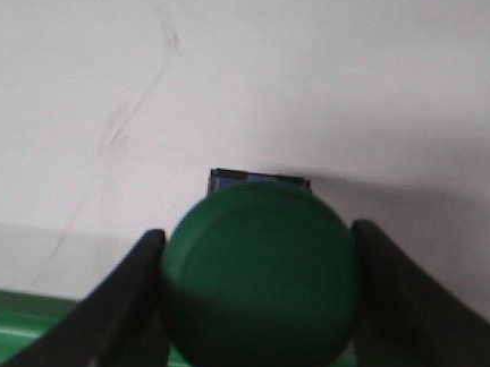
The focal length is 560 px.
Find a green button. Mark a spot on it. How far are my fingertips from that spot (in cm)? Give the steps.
Where the fingertips would meet: pixel (268, 269), depth: about 11.7 cm
Green button: pixel (261, 271), depth: about 9.5 cm
Ahead = object depth - fingertip depth = 9.5 - 11.7 = -2.2 cm
Right of the fingertips: about -0.2 cm
Down from the fingertips: about -0.5 cm
Total distance = sqrt(ahead^2 + right^2 + down^2) = sqrt((-2.2)^2 + (-0.2)^2 + (-0.5)^2) = 2.3 cm
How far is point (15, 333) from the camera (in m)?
0.179
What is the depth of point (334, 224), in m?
0.100
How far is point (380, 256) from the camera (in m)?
0.096
